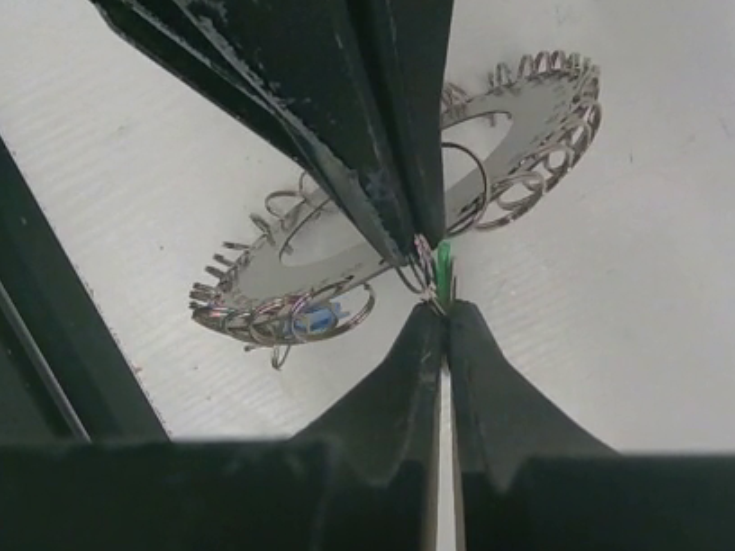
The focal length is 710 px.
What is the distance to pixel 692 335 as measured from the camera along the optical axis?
28.8 cm

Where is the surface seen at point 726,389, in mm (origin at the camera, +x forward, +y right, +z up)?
(289, 155, -50)

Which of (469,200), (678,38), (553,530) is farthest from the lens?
(678,38)

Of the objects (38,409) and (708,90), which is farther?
(38,409)

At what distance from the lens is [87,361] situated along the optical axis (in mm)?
305

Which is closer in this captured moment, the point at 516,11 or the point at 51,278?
the point at 516,11

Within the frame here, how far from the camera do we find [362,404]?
0.306 feet

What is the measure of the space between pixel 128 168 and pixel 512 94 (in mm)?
161

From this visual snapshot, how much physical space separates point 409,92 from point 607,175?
196 millimetres

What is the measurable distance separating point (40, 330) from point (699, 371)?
27.6cm

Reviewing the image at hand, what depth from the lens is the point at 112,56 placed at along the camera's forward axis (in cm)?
29.6

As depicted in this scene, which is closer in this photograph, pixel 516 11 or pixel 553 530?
pixel 553 530

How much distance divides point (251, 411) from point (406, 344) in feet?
0.64

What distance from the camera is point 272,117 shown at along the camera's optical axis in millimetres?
143

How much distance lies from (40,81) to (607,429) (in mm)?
276

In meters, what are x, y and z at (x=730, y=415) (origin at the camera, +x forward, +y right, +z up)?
(0.289, 0.156, -0.061)

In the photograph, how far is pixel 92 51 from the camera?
296 millimetres

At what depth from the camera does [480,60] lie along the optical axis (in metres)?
0.29

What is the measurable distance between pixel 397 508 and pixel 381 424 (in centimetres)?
4.1

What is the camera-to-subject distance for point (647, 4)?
0.921ft

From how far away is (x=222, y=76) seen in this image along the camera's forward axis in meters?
0.14

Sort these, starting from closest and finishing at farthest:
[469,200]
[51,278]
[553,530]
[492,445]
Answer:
1. [553,530]
2. [492,445]
3. [469,200]
4. [51,278]

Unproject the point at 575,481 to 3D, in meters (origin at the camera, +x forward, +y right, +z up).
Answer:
(0.032, 0.010, -0.010)
